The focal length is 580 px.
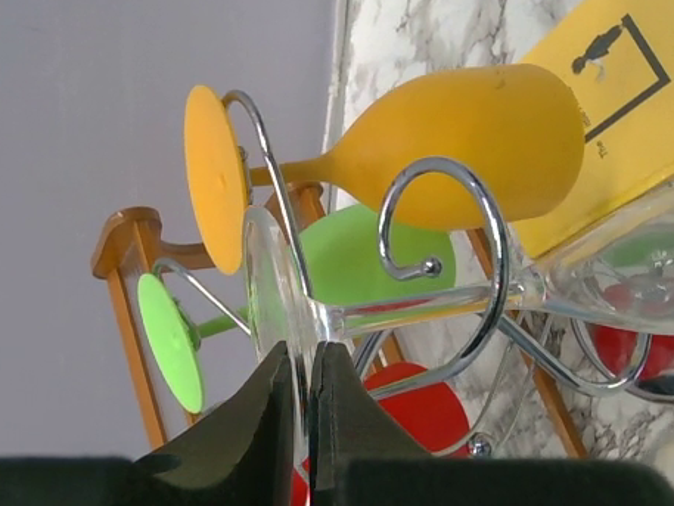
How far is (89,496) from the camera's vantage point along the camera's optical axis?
32 millimetres

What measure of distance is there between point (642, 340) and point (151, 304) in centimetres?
31.0

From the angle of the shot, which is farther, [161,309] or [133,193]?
[133,193]

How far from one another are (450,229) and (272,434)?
0.675 ft

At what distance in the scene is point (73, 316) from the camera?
604 millimetres

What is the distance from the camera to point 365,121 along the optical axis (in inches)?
10.42

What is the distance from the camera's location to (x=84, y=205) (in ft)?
1.923

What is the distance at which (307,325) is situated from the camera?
6.20 inches

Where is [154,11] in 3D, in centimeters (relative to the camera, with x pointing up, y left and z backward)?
(23.9, 18.1, -58.3)

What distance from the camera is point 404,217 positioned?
0.883ft

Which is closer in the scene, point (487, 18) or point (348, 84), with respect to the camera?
point (487, 18)

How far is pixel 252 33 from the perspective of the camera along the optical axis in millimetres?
650

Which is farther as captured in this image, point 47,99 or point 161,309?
point 47,99

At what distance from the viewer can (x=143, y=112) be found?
601mm

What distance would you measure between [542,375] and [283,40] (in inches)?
18.08

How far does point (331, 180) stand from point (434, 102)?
0.186 ft

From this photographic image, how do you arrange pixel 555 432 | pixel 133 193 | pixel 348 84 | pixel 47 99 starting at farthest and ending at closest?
pixel 348 84, pixel 133 193, pixel 47 99, pixel 555 432

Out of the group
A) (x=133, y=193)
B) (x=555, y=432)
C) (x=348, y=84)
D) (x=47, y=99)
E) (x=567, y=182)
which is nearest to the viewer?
(x=567, y=182)

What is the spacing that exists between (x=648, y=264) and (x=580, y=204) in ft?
0.913

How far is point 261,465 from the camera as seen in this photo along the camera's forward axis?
2.83 inches

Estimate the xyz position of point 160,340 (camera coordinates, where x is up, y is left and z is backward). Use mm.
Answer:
(-47, 95, -308)

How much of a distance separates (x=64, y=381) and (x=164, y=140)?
28.0 centimetres

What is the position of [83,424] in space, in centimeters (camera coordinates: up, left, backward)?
(-19.2, 28.5, -63.7)
